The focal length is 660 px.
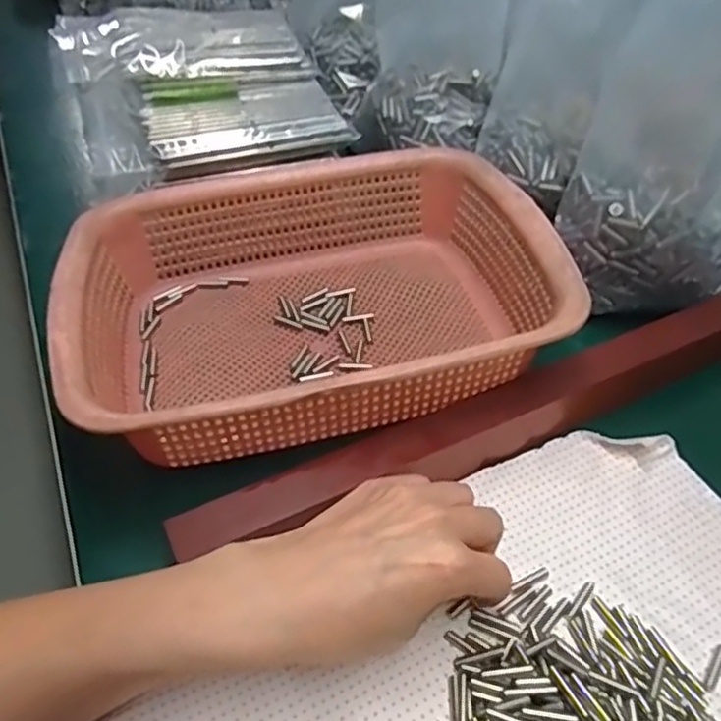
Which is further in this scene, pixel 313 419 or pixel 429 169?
pixel 429 169

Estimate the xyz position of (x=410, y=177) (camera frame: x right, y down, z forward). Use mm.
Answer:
(37, -138, 495)

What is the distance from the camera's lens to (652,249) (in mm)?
419

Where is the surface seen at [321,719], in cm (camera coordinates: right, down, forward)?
(-1.7, 15.8, 28.9)

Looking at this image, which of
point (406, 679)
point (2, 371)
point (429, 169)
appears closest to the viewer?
point (406, 679)

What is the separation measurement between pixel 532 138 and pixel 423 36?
14.0cm

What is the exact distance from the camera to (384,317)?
0.477m

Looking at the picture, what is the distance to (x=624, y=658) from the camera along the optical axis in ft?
0.989

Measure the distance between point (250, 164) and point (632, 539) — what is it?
359 millimetres

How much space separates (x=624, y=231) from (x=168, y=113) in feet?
1.099

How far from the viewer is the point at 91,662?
0.804 feet

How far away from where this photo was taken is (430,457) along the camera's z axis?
345 millimetres

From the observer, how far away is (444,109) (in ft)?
1.826

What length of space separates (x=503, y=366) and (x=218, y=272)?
23.9 centimetres

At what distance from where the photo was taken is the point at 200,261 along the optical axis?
0.497m

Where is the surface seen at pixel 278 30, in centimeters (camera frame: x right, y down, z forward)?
(-6.8, -27.3, 54.2)

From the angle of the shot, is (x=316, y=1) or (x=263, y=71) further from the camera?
(x=316, y=1)

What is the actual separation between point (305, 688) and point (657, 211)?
0.342 m

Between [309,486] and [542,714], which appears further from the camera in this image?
[309,486]

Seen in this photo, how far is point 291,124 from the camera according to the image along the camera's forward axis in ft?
1.573

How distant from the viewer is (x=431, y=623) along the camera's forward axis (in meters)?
0.318

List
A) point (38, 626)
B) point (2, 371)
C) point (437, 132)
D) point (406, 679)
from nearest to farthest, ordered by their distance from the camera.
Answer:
point (38, 626) < point (406, 679) < point (437, 132) < point (2, 371)

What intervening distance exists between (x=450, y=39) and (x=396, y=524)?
43.0 centimetres
